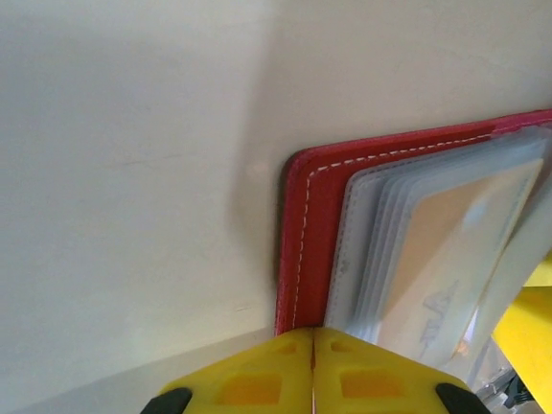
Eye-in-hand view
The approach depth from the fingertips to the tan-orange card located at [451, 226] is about 10mm.
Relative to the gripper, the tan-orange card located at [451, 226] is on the right.
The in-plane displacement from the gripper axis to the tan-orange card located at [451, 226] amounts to 33mm to the right and 28mm up.
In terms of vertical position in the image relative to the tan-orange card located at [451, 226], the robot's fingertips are further down.
